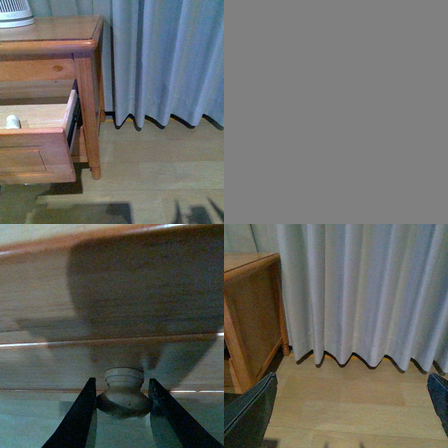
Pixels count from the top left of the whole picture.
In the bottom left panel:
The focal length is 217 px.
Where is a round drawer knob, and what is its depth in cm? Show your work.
Pixel: (122, 390)
Opposite edges: (123, 367), (123, 418)
Span in pixels = 418 - 367 = 51 px
Real span: about 2.1 cm
Distance from the camera = focal length * real span / span in pixels = 217 * 2.1 / 51 = 8.9 cm
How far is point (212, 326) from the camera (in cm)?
6.8
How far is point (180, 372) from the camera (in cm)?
9.7
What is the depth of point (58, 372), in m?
0.11
